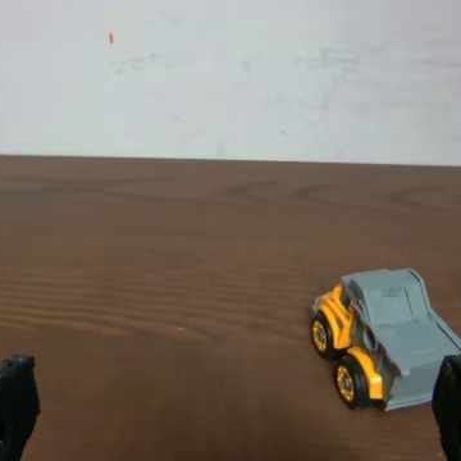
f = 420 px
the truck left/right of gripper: Right.
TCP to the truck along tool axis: 120 mm.
